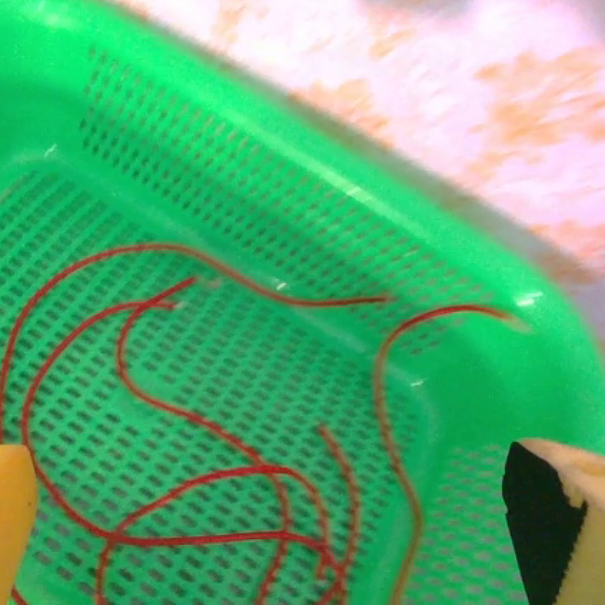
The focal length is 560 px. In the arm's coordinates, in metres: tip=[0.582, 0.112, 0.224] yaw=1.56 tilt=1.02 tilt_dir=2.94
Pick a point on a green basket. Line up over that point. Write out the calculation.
Green basket: at (5, 132)
Where the gripper would land: (144, 552)
Offset right in the picture ≈ -0.104 m
Offset up in the picture ≈ 0.213 m
Picture right, in the arm's axes = (cos(yaw), sin(yaw)) = (cos(1.56), sin(1.56)) = (0.011, 1.000)
Picture up, in the arm's axes = (-sin(yaw), cos(yaw)) = (-1.000, 0.011)
Move = offset right × picture right + offset up × picture up = -0.104 × (0.011, 1.000) + 0.213 × (-1.000, 0.011) = (-0.214, -0.102) m
Goal = tip + move = (0.582, 0.112) + (-0.214, -0.102) = (0.368, 0.010) m
Distance to move = √((-0.214)² + (-0.102)²) = 0.237 m
Lined up before moving (within 0.02 m)? 0.237 ≥ 0.02, so no
